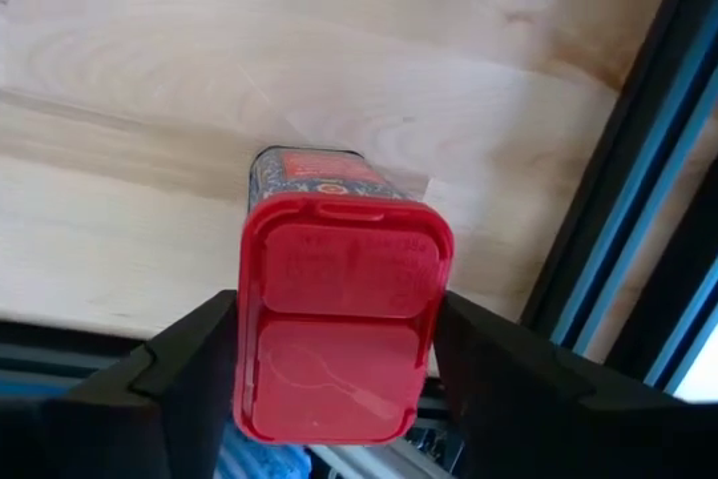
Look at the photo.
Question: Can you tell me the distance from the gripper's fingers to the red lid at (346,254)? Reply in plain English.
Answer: Distance from the claw tips to the red lid is estimated at 2.2 cm.

